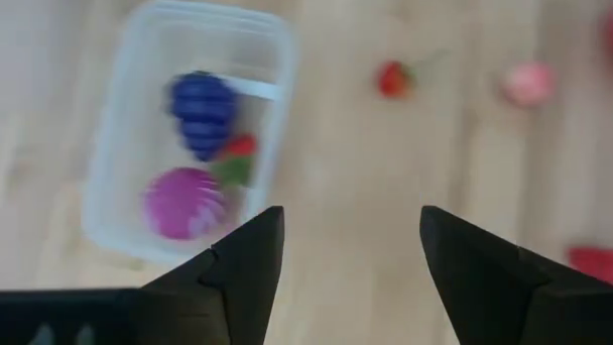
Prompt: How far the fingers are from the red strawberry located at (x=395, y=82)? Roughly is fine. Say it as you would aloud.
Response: Sixteen centimetres

